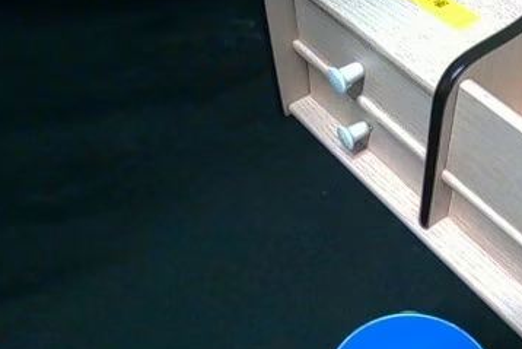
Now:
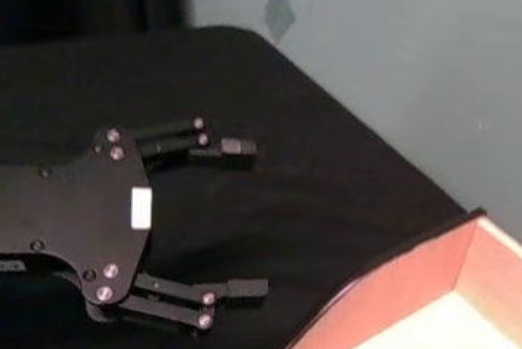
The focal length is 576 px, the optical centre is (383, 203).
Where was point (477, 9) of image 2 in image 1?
out of view
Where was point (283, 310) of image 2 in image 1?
out of view
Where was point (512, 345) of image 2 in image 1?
out of view
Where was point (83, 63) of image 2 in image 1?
out of view
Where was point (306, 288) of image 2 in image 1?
out of view
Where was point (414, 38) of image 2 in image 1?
out of view
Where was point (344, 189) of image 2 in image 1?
out of view
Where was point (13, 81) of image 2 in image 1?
out of view
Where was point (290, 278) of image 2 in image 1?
out of view
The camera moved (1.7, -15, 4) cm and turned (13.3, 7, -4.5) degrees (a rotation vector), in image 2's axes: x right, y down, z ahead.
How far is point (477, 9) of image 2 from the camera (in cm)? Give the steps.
Match in image 1: out of view, so can't triangulate
Estimated depth ≈ 46.3 cm
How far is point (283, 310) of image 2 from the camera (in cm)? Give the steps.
Match in image 1: out of view, so can't triangulate
Estimated depth ≈ 40.4 cm
